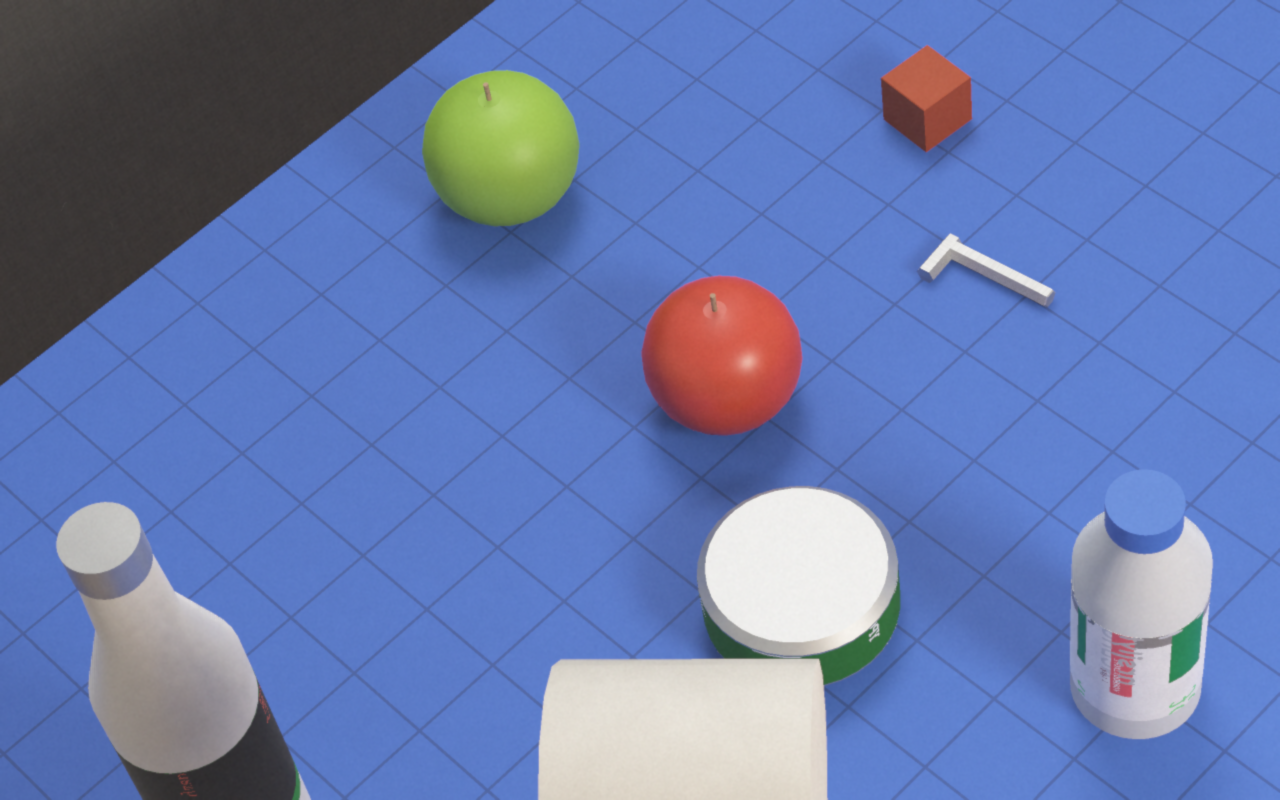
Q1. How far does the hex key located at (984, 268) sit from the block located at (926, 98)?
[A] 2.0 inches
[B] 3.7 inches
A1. B

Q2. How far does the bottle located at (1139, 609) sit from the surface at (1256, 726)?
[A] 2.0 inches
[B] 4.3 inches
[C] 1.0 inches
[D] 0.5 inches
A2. B

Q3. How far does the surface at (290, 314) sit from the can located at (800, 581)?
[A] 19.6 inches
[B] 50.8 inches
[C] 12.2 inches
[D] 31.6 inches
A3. C

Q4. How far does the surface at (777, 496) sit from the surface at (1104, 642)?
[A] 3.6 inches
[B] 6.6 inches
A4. B

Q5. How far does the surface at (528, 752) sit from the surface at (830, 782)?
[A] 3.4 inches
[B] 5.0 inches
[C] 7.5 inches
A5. B

